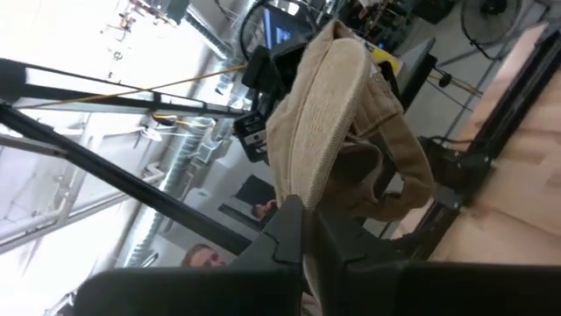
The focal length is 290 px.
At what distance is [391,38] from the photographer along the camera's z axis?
5.19 m

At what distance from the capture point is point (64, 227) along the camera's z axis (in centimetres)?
320.9

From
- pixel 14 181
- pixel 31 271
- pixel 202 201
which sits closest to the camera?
pixel 14 181

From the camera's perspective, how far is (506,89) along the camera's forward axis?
612mm

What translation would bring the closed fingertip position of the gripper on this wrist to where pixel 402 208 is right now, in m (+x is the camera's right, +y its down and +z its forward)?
(0.050, 0.005, 0.028)

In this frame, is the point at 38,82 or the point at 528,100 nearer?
the point at 528,100

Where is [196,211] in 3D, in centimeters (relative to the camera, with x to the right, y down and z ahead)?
(-18.3, 11.7, 64.1)

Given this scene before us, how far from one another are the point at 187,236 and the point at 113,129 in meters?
2.69

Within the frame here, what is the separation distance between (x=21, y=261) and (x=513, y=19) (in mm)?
5050

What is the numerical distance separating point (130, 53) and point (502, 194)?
3191mm

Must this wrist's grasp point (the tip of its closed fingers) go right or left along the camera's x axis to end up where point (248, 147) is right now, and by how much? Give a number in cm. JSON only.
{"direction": "left", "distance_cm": 4.6}

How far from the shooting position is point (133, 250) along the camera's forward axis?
15.609 feet

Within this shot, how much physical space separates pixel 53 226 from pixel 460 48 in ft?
15.64

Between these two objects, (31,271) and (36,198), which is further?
(31,271)

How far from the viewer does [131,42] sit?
2760 millimetres

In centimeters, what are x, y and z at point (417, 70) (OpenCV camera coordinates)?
(44.3, -28.3, 89.3)

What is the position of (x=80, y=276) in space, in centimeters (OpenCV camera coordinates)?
(-275.4, 161.1, 391.3)

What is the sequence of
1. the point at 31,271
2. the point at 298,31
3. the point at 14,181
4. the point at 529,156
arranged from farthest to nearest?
1. the point at 31,271
2. the point at 14,181
3. the point at 298,31
4. the point at 529,156

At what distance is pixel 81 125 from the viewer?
269.6 cm

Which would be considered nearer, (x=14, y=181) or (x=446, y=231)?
(x=446, y=231)

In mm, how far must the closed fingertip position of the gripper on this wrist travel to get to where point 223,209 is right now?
5366

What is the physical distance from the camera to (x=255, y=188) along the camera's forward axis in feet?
16.91

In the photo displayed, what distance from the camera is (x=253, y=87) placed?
1.277 ft

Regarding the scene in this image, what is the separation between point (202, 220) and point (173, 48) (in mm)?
3324

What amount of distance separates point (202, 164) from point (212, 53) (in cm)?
206.8

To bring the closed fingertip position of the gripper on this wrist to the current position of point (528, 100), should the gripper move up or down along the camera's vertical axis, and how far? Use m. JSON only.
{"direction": "up", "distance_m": 0.135}

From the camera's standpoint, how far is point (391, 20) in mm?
5074
